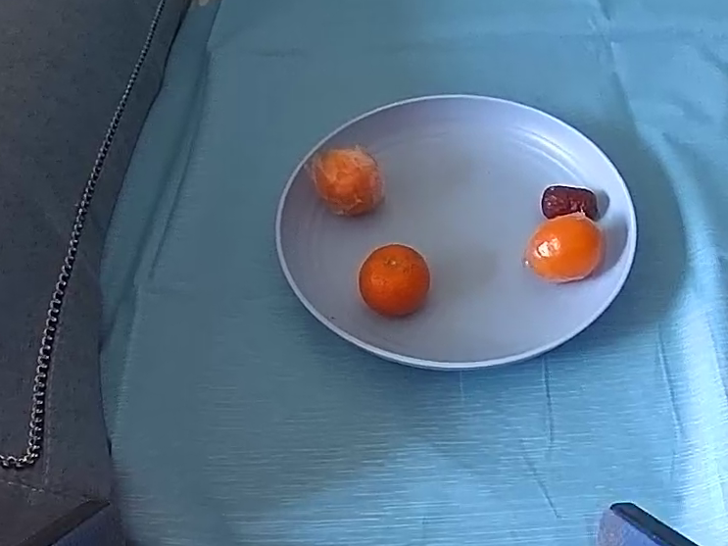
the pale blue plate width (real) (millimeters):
199
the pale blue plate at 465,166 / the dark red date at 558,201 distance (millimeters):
66
